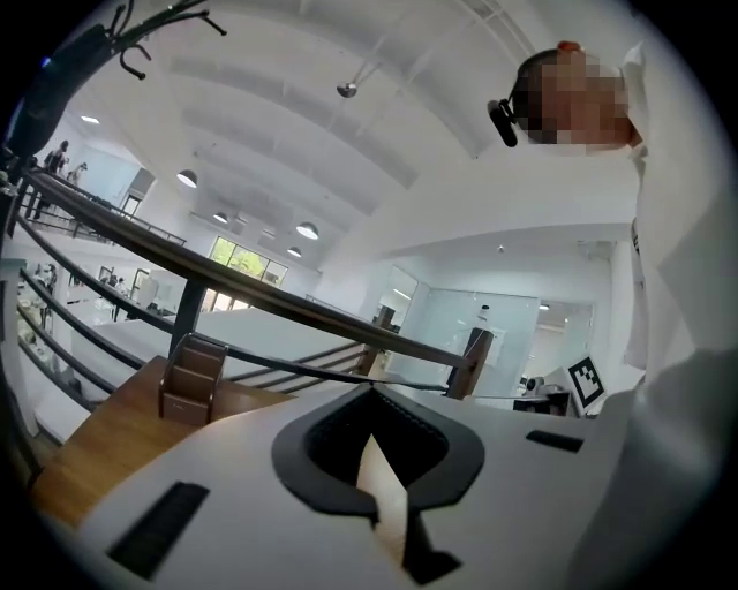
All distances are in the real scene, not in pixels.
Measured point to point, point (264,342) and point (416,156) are 365.1 cm apart.
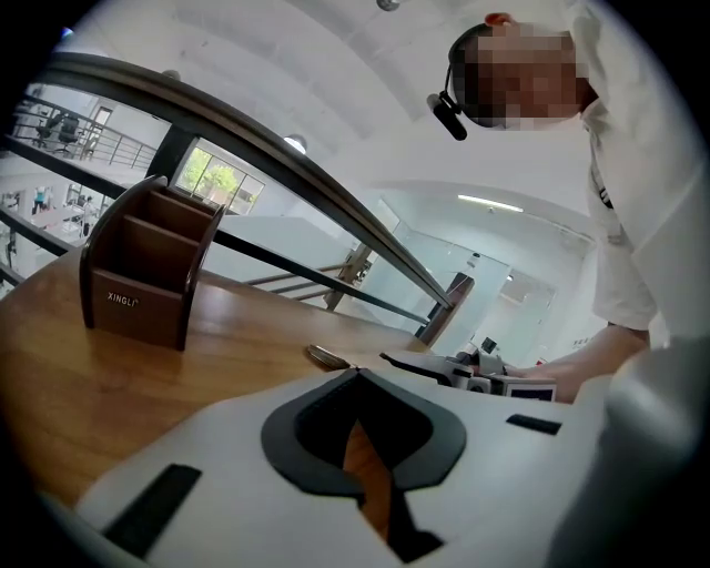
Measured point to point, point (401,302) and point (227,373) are 382.4 cm apart.
